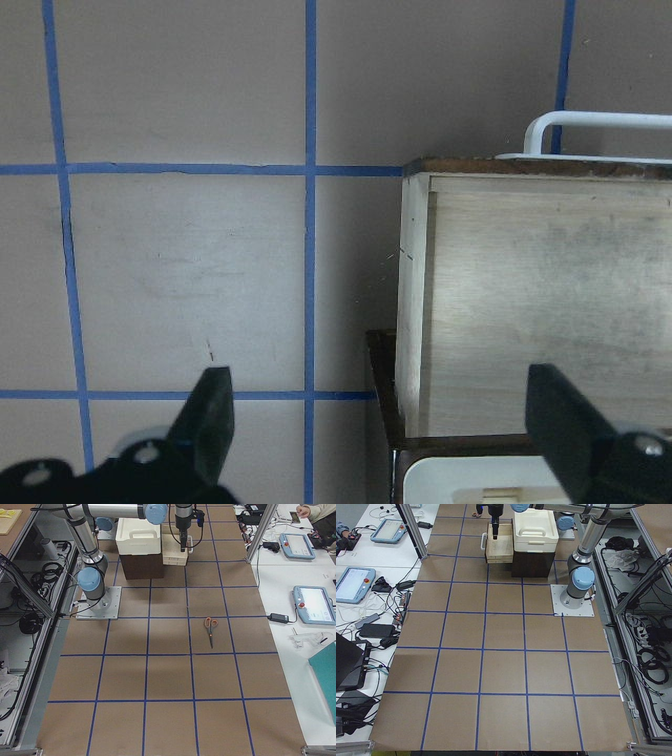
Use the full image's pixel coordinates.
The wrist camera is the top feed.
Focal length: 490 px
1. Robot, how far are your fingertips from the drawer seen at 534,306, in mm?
257
